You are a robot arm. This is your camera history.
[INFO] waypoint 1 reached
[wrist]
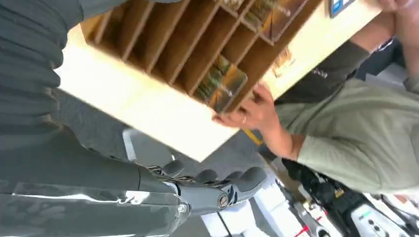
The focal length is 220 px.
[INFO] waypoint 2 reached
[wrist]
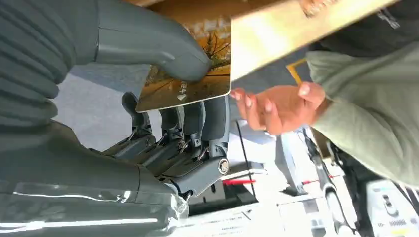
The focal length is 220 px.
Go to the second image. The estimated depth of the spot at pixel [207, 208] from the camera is 102.4 centimeters.
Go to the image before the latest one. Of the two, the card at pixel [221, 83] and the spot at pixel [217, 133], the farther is the spot at pixel [217, 133].
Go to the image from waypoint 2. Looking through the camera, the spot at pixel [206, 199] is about 106.8 centimeters away.
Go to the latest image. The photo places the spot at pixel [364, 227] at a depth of 146.4 centimeters.
